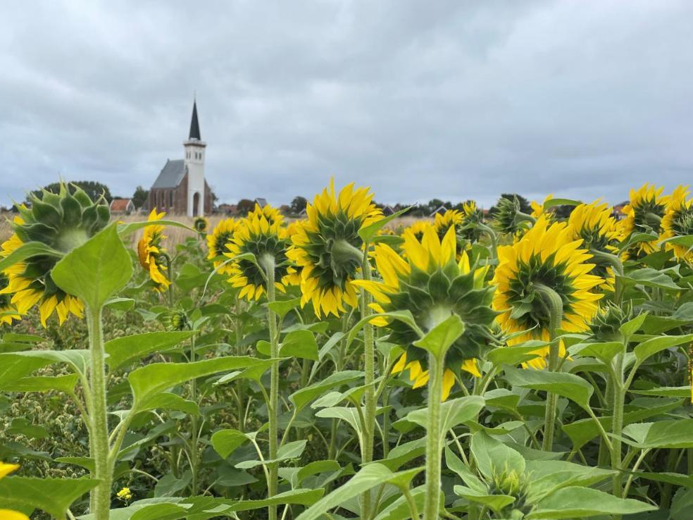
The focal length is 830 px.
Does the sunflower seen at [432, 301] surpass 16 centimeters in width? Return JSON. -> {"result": true}
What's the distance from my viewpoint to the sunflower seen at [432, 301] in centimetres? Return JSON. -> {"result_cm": 107.7}
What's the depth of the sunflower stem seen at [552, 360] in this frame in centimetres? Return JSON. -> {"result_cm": 127.6}
